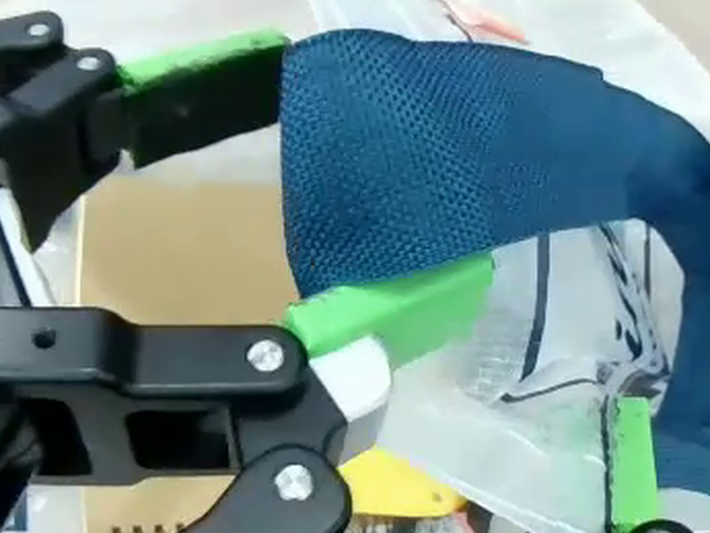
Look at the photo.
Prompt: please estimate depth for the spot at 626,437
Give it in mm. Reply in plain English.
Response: The spot at 626,437 appears at a camera distance of 116 mm.

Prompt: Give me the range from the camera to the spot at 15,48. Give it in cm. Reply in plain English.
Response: In camera coordinates, the spot at 15,48 has a depth of 13.8 cm.

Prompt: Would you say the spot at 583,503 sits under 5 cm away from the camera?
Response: no

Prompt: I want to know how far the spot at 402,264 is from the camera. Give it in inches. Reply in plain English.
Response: The distance between the lens and the spot at 402,264 is 4.6 in.

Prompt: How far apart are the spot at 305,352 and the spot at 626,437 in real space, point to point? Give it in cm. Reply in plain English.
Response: The actual distance between the spot at 305,352 and the spot at 626,437 is close to 5.5 cm.

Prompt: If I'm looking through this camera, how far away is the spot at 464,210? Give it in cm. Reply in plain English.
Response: Relative to the camera, the spot at 464,210 sits at a depth of 12.1 cm.

